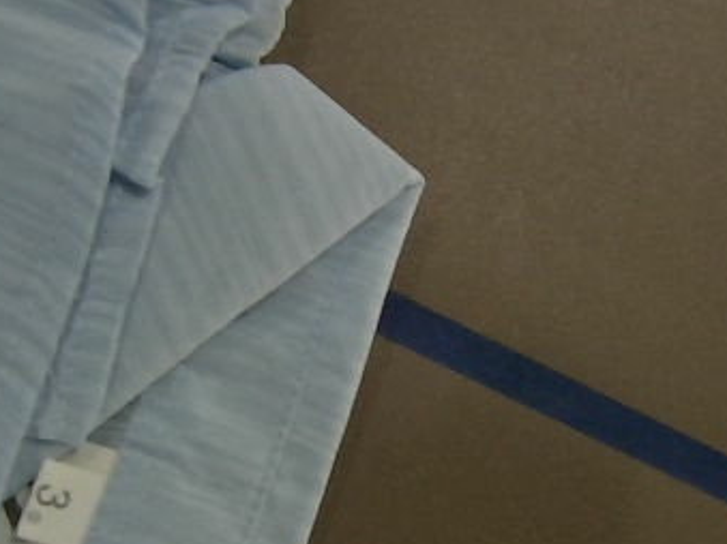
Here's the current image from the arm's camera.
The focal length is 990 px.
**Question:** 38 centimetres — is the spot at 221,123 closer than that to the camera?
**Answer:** Yes

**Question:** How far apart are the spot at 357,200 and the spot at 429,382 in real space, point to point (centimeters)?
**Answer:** Approximately 4.1 centimetres

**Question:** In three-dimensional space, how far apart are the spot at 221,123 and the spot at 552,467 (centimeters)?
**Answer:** Approximately 9.9 centimetres

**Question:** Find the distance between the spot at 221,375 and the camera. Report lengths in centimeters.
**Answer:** Approximately 19.4 centimetres

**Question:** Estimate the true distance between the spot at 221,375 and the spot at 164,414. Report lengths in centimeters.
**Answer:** Approximately 1.3 centimetres

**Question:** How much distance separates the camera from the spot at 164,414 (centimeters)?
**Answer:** Approximately 19.1 centimetres

